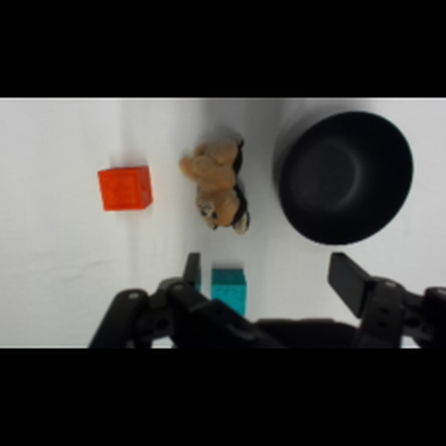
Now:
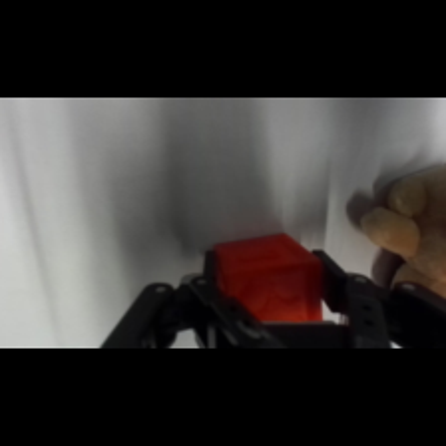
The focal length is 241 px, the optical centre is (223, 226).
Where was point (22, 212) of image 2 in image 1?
[31, 141]
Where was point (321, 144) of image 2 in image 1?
[165, 124]
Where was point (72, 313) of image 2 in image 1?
[50, 192]
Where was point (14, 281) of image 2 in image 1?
[26, 173]
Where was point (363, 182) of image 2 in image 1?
[188, 145]
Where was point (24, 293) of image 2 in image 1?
[30, 179]
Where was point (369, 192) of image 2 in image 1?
[191, 150]
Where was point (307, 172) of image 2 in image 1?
[159, 137]
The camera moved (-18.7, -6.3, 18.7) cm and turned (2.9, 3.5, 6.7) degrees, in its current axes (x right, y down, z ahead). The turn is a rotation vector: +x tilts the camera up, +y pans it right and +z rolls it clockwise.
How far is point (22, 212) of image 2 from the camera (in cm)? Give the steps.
Same point in image 1: (31, 141)
Lens distortion: small
Corrected for the turn = (31, 141) rotated by (-2.9, -3.5, -6.7) degrees = (0, 175)
Parallax in y = 175 - 212 = -37 px
Pixels from centre = 175 - 226 = -51 px
Depth = (focal length × move down - pixels from centre × move ahead) / parallax = (241 × (-6.3) - (-51) × 18.7) / (-37) = (-1518.3 - (-953.7)) / (-37) = -564.6 / (-37) = 15.3 cm
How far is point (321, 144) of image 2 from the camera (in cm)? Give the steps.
Same point in image 1: (165, 124)
Lens distortion: small
Corrected for the turn = (165, 124) rotated by (-2.9, -3.5, -6.7) degrees = (140, 145)
Parallax in x = 140 - 321 = -181 px
Pixels from centre = 140 - 223 = -83 px
Depth = (focal length × move right - pixels from centre × move ahead) / parallax = (241 × (-18.7) - (-83) × 18.7) / (-181) = (-4506.7 - (-1552.1)) / (-181) = -2954.6 / (-181) = 16.3 cm
